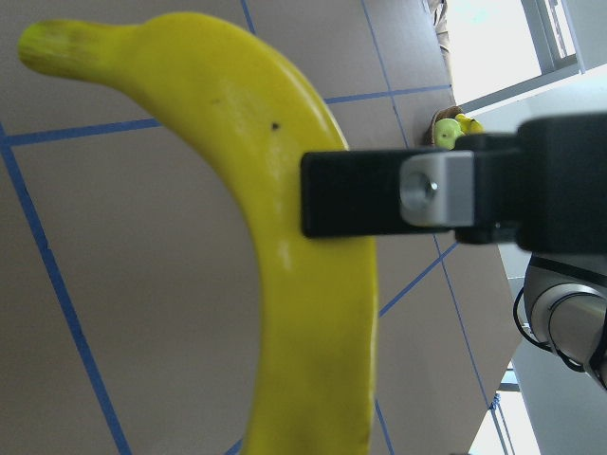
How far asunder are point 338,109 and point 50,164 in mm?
527

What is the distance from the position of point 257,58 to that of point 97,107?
16.36 inches

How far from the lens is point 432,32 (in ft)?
4.132

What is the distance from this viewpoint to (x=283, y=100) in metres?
0.121

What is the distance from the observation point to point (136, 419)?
44.6cm

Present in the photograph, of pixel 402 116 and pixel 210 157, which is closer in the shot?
pixel 210 157

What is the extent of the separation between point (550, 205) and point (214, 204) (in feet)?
1.656

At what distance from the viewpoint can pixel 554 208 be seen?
0.094 metres

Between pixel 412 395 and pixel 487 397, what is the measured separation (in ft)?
1.231

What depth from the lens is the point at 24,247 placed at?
39.8 centimetres

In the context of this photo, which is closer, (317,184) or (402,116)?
(317,184)

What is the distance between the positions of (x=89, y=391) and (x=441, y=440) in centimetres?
73.6

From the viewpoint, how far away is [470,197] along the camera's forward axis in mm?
101

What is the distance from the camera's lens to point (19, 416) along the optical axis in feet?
1.223

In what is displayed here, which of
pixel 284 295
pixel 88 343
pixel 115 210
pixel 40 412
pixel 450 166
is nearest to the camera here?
pixel 450 166

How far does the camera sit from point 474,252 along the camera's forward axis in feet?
3.940

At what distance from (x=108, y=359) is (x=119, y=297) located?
0.062 metres

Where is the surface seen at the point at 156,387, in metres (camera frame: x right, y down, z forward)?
(-0.157, 0.168, 0.468)

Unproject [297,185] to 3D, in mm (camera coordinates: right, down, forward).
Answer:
(-2, -12, 120)

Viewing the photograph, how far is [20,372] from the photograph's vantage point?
14.93 inches

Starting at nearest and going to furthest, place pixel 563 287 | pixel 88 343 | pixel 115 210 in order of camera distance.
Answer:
pixel 88 343 → pixel 115 210 → pixel 563 287

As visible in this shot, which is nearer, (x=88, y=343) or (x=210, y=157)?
(x=210, y=157)

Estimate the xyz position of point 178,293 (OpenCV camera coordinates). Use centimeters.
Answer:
(-14.4, 7.4, 50.8)
